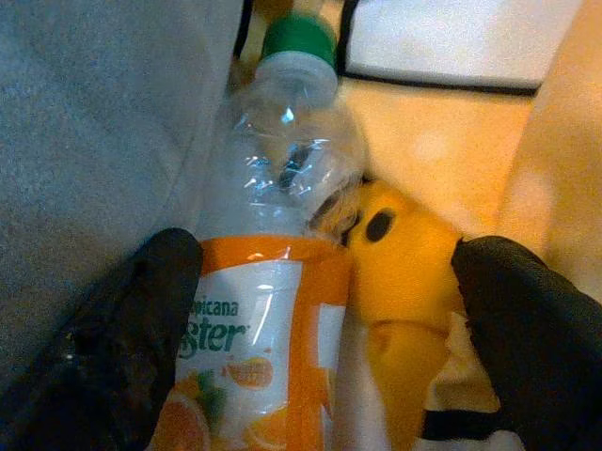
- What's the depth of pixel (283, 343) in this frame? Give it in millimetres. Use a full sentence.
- Measured from the camera, pixel (283, 343) is 103 mm away.
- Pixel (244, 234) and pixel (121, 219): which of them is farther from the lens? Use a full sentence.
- From the camera's viewpoint, the farther of pixel (244, 234) and pixel (121, 219) is pixel (244, 234).
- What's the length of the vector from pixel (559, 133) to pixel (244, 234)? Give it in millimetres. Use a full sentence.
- The distance separating pixel (559, 133) and pixel (244, 234) is roughly 89 mm.
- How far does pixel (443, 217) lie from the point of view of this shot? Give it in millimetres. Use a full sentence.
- The distance from the camera to pixel (443, 217) is 117 mm.
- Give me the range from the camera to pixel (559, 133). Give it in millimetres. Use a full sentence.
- The distance from the camera to pixel (559, 133) is 98 mm.
